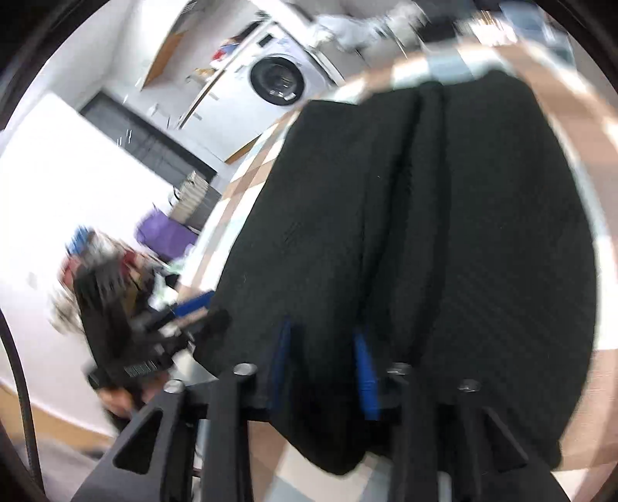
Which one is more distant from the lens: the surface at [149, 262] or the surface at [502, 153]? the surface at [149, 262]
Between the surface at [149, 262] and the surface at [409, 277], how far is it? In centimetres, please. 187.3 cm
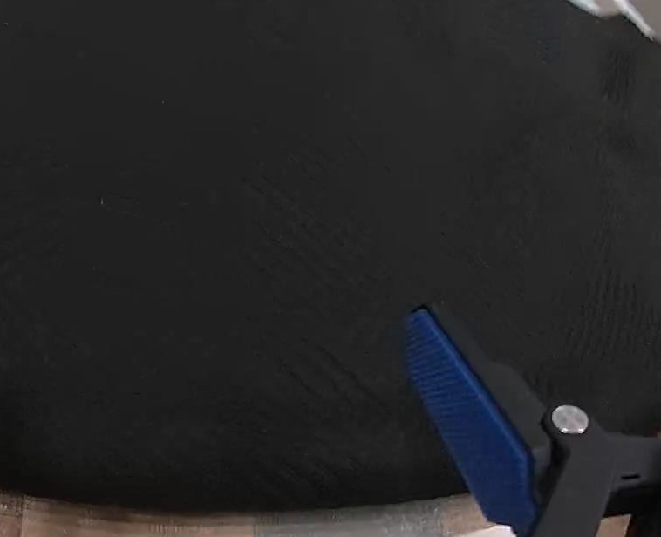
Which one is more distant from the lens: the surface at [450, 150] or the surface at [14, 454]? the surface at [450, 150]
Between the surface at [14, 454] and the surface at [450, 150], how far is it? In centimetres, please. 23.4 cm
